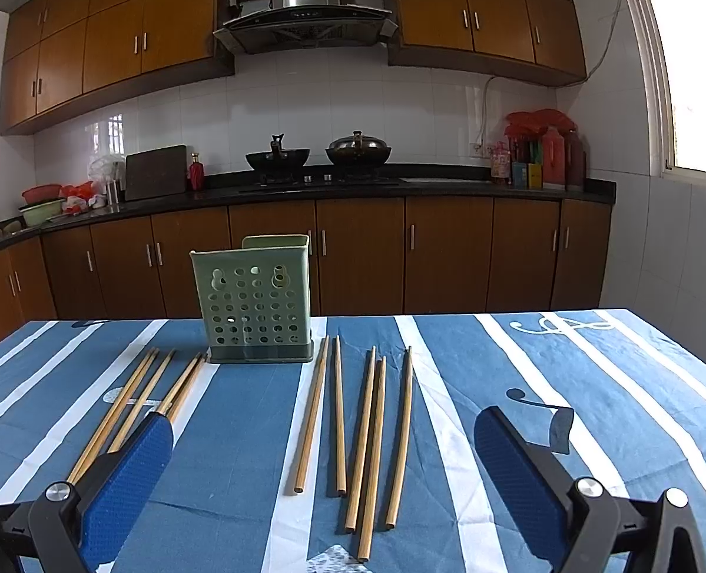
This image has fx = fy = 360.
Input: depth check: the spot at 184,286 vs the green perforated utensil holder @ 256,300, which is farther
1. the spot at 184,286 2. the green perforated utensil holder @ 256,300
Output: 1.
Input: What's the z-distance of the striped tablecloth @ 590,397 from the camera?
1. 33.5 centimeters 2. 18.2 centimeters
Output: 1.
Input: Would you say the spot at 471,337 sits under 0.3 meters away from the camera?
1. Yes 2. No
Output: 2.
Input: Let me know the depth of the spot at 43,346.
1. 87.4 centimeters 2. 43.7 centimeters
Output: 2.
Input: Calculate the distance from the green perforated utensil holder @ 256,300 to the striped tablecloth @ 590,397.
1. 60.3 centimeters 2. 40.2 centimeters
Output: 2.
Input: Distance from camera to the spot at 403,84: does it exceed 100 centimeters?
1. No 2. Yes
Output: 2.
